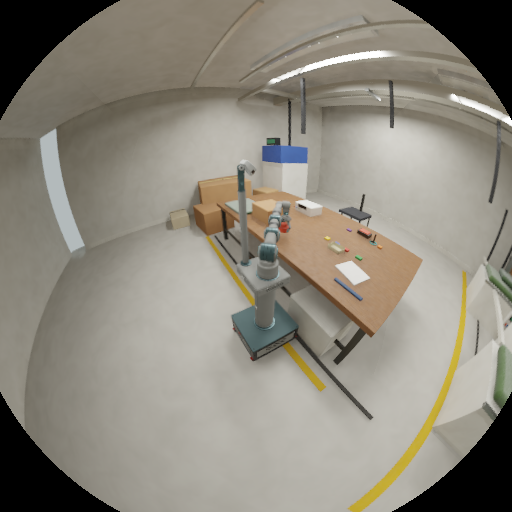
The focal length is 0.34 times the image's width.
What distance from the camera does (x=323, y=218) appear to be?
94.98 inches

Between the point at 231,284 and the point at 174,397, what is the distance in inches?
65.33

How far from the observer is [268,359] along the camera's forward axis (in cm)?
153.0

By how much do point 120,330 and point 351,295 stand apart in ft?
8.720

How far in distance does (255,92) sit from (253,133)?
63.08 inches

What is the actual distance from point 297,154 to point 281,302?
160.12 inches

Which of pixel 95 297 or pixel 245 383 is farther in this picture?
pixel 95 297

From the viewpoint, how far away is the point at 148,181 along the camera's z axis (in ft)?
12.172

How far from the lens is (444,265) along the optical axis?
2513 millimetres

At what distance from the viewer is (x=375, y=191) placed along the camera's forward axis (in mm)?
4592

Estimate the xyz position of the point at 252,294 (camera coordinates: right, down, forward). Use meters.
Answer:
(-0.047, 0.512, 2.283)

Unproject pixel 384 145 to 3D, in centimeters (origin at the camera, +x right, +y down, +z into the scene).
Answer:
(399.1, -343.2, 360.3)

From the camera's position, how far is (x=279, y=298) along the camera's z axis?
7.257 ft

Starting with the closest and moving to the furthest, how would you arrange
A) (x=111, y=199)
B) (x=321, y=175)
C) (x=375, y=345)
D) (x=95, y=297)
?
(x=375, y=345), (x=95, y=297), (x=111, y=199), (x=321, y=175)

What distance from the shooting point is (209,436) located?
86.0 cm

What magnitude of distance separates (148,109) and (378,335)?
6308 millimetres

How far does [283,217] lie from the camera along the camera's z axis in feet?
5.776

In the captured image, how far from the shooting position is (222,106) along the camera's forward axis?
3.534m

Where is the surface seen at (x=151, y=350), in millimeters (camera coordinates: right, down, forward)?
(-1180, 1067, 1525)

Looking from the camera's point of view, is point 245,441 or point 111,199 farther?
point 111,199

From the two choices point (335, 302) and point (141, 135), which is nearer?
point (335, 302)

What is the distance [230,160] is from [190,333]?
15.215 feet

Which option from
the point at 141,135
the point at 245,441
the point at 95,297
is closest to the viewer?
the point at 245,441
